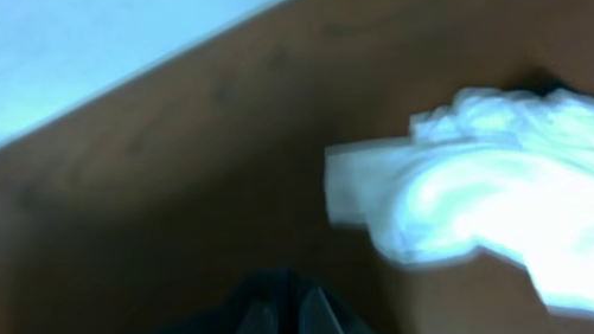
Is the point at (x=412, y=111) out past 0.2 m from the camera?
yes
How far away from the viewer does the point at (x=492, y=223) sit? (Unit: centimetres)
39.2 cm
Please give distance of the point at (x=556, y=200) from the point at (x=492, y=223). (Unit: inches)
2.5 in
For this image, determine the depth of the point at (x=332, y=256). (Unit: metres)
0.430 m
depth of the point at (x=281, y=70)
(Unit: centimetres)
50.3 cm
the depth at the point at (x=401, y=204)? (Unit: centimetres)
40.5 cm
